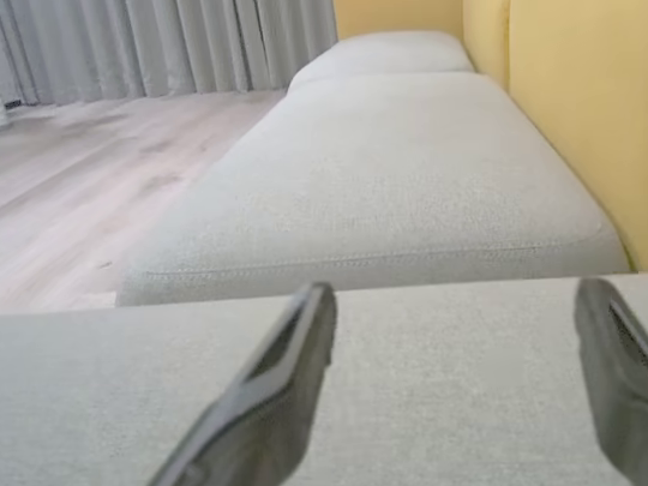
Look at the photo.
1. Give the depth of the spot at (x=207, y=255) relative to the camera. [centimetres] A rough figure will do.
Roughly 65 cm from the viewpoint.
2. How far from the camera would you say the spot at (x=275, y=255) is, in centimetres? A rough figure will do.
It's about 63 cm away.
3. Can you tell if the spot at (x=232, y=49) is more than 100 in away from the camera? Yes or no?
yes
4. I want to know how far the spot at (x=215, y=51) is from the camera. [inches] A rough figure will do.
The spot at (x=215, y=51) sits about 146 in away.
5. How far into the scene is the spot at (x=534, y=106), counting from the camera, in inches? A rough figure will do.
I'd say 45 in.
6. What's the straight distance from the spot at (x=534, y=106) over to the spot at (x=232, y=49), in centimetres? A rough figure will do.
Roughly 285 cm.
